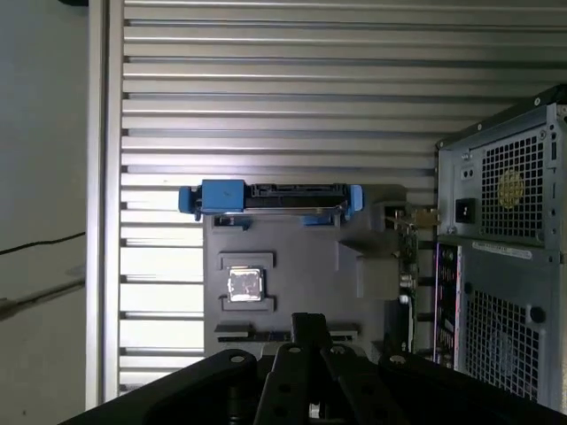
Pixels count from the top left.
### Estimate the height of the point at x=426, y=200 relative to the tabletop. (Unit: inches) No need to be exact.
0 in.

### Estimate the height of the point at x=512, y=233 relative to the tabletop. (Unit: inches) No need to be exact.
4 in.

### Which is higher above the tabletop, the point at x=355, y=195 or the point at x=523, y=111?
The point at x=355, y=195.

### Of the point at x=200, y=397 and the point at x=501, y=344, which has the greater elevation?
The point at x=200, y=397.

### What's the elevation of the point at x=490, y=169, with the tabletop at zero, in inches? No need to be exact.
3 in.

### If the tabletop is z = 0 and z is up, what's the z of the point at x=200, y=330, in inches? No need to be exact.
0 in.

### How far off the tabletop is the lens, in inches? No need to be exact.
15 in.

